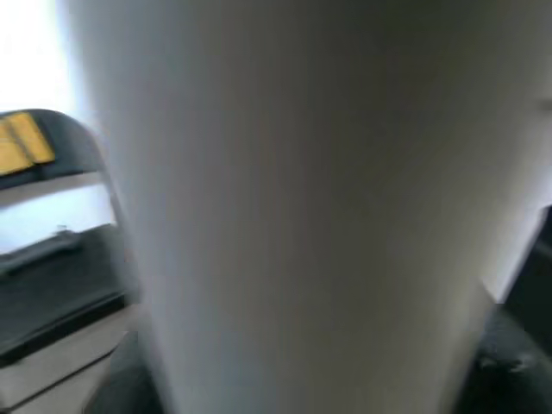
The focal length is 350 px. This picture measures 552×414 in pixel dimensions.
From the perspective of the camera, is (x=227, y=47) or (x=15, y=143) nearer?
(x=227, y=47)

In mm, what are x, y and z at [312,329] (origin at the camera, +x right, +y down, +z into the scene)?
(6, 22, 60)

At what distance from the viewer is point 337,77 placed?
41mm

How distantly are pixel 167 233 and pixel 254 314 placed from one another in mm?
20

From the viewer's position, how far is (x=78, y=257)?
81.8 centimetres

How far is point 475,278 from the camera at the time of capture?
0.204 ft

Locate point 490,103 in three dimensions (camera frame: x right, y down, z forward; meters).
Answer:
(0.029, -0.014, 0.047)

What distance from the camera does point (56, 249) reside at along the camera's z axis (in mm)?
821

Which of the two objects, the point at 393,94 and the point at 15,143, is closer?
the point at 393,94

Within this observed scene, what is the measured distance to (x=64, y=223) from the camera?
91.0 cm

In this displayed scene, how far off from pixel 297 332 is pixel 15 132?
929 millimetres

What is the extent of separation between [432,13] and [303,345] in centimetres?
5.4

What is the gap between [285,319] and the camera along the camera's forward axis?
61 millimetres

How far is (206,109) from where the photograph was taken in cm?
4.6

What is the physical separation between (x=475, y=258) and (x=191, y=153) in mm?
51

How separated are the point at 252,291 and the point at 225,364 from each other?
0.019 meters

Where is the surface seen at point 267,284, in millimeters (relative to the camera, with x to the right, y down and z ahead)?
(-2, 13, 57)

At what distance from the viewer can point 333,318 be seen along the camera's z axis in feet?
0.187

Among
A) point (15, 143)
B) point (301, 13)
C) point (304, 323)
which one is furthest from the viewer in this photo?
point (15, 143)

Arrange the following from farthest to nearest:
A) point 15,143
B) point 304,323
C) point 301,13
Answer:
1. point 15,143
2. point 304,323
3. point 301,13

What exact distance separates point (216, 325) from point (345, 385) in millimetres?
27

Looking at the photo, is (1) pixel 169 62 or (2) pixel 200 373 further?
(2) pixel 200 373

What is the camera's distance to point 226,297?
58 millimetres
